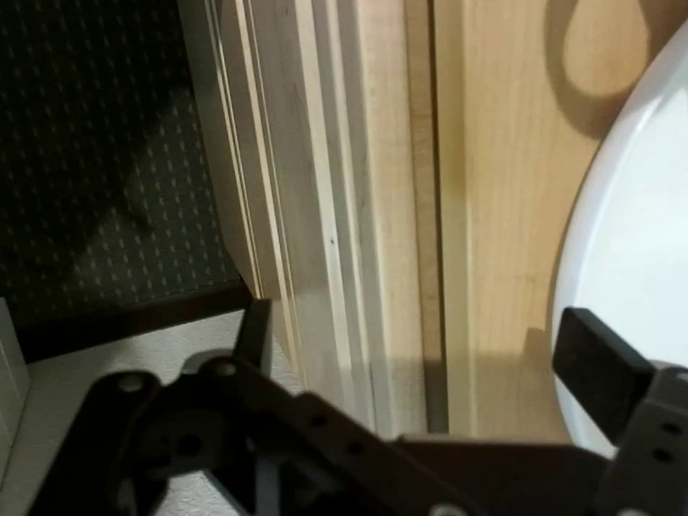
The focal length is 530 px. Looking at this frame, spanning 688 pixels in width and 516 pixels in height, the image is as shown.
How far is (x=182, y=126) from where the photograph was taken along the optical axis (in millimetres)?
812

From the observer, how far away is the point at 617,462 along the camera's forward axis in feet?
0.27

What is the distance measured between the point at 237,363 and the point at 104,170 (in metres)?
0.78

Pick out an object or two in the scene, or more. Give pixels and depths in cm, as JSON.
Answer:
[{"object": "wooden top slab", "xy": [499, 236], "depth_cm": 18.5}]

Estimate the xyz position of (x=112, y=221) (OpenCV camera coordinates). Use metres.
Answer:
(-0.369, -0.058, 0.826)

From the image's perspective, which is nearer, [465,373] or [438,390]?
[465,373]

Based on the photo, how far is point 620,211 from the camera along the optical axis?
181 millimetres

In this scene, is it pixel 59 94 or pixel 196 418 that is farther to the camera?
pixel 59 94

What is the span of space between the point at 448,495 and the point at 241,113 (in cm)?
39.3

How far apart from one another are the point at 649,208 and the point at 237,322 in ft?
2.29

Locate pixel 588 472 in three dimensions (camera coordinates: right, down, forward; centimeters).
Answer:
(4.1, 3.7, 9.1)

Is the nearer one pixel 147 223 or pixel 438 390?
pixel 438 390

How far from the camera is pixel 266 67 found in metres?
0.31

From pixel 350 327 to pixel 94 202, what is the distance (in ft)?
2.22

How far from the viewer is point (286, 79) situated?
278 millimetres

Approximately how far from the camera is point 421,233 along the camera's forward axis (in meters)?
0.21

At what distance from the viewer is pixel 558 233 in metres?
0.19

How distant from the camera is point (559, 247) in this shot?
0.20 m
